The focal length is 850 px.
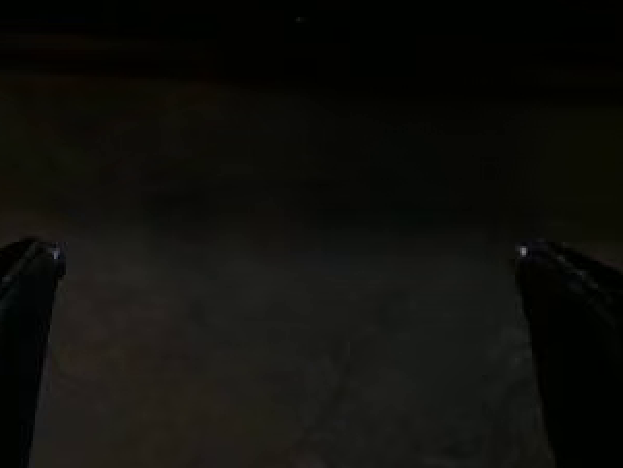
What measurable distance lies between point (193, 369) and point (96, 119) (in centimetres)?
8.7

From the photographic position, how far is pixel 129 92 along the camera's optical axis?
0.171 meters

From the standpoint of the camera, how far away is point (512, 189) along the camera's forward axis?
205 mm

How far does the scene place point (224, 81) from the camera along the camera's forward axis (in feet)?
0.567

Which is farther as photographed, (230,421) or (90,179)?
(230,421)

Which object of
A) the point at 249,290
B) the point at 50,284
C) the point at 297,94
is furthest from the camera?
the point at 249,290

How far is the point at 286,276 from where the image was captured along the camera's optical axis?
0.215 m

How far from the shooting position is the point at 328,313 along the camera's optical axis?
0.226 meters

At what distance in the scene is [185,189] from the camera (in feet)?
0.626

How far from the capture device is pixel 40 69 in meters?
0.164

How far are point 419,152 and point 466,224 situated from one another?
0.090 ft

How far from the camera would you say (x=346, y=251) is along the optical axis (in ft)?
0.694

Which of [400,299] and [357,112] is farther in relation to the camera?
[400,299]

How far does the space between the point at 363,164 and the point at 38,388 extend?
108 millimetres

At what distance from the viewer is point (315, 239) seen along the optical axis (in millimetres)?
207

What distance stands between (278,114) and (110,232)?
0.166 feet

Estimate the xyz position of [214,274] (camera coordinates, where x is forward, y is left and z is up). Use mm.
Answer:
(211, 25, -10)

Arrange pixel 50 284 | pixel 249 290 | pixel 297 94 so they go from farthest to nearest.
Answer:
1. pixel 249 290
2. pixel 297 94
3. pixel 50 284

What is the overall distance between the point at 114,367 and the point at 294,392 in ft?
0.172

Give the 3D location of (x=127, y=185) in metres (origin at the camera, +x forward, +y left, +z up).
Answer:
(0.188, 0.042, 0.011)

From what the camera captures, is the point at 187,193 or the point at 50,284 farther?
the point at 187,193

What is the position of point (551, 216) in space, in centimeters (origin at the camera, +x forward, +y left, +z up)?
(21.3, -5.8, 0.5)
